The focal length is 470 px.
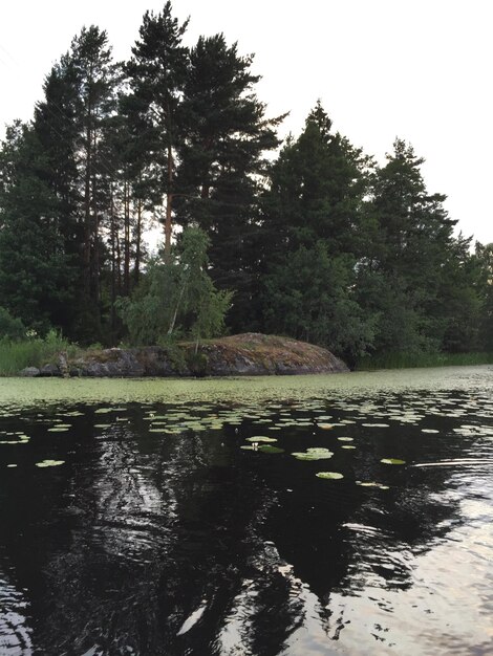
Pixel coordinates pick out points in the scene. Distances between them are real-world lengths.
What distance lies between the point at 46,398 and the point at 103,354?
19.3 feet

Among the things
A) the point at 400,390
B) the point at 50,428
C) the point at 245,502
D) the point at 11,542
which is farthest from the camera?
the point at 400,390

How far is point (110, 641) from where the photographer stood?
59.1 inches

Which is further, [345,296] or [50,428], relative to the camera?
[345,296]

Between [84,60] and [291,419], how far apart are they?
28.2 metres

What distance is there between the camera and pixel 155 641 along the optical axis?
1.51m

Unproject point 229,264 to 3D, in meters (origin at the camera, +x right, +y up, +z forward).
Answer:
(-0.92, 3.39, 25.27)

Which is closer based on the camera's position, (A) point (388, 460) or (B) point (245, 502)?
(B) point (245, 502)

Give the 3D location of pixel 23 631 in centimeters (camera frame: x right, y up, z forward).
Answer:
(-74, -100, 156)

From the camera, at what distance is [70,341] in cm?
2284

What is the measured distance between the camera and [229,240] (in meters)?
25.5

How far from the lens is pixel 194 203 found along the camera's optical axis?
22.2 m

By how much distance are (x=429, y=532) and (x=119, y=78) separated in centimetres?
3053

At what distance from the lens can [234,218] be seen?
84.4 feet

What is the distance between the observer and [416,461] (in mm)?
4008

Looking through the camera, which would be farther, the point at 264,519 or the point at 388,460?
the point at 388,460

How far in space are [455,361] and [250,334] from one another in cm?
2127

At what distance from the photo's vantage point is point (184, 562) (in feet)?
6.89

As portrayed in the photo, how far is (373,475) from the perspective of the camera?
361cm

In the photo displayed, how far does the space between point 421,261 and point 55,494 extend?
32838 millimetres

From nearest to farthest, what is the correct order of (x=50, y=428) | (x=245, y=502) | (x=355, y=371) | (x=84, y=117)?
(x=245, y=502), (x=50, y=428), (x=355, y=371), (x=84, y=117)

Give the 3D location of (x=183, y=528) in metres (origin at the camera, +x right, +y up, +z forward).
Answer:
(-0.34, -1.06, 2.50)

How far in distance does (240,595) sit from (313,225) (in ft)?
84.8
